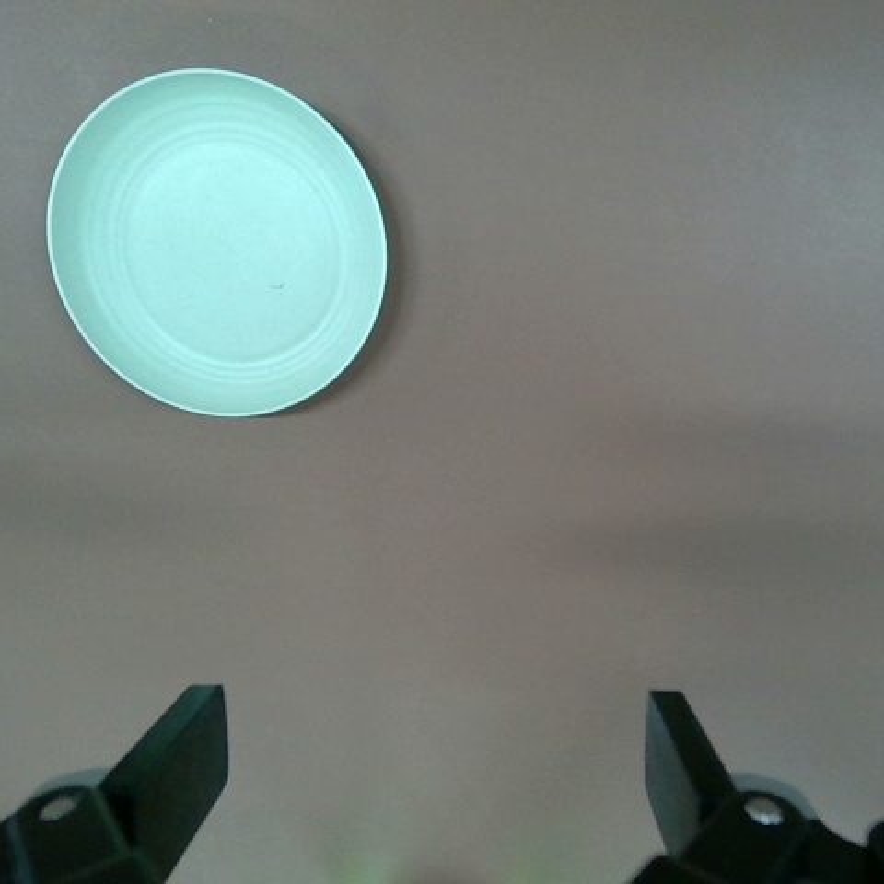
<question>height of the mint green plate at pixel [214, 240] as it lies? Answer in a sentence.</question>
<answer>The mint green plate at pixel [214, 240] rises 2.5 cm from the table.</answer>
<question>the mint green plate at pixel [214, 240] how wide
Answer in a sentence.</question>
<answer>From the image, the width of the mint green plate at pixel [214, 240] is estimated at 22.5 cm.</answer>
